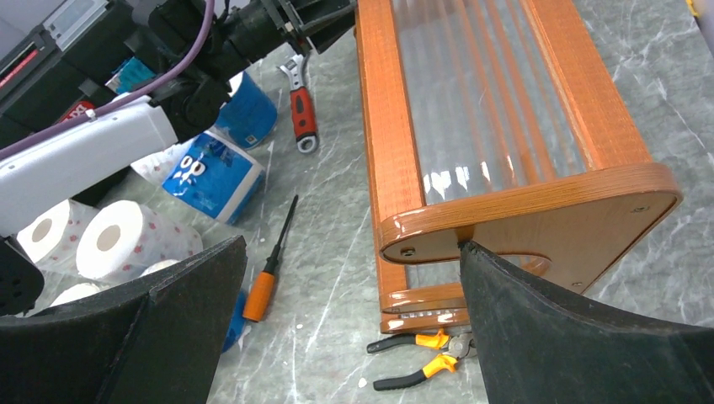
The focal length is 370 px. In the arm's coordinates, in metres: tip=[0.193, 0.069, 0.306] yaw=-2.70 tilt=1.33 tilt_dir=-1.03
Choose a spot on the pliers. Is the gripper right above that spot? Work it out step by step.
Pliers: pixel (462, 344)
Going straight down, the gripper lands at: (426, 304)
Error right in the picture ≈ 0.005 m
Error up in the picture ≈ -0.019 m
Picture right, in the arm's axes = (cos(yaw), sin(yaw)) = (cos(-2.70), sin(-2.70)) = (-0.904, -0.427)
Picture up, in the arm's axes = (-sin(yaw), cos(yaw)) = (0.427, -0.904)
Move = error right · picture right + error up · picture up = 0.005 · (-0.904, -0.427) + (-0.019) · (0.427, -0.904) = (-0.013, 0.015) m
Goal = tip + move = (0.193, 0.069) + (-0.013, 0.015) = (0.180, 0.084) m
Length of the move = √((-0.013)² + 0.015²) = 0.01985 m
Lined up (within 0.02 m)? 0.01985 < 0.02, so yes
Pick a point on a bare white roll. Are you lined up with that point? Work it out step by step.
Bare white roll: pixel (132, 237)
Going straight down, the gripper lands at: (426, 304)
Error right in the picture ≈ -0.380 m
Error up in the picture ≈ 0.107 m
Picture right, in the arm's axes = (cos(yaw), sin(yaw)) = (cos(-2.70), sin(-2.70)) = (-0.904, -0.427)
Picture up, in the arm's axes = (-sin(yaw), cos(yaw)) = (0.427, -0.904)
Move = error right · picture right + error up · picture up = -0.380 · (-0.904, -0.427) + 0.107 · (0.427, -0.904) = (0.389, 0.066) m
Goal = tip + move = (0.193, 0.069) + (0.389, 0.066) = (0.582, 0.135) m
Length of the move = √(0.389² + 0.066²) = 0.395 m
Lined up (within 0.02 m)? 0.395 ≥ 0.02, so no
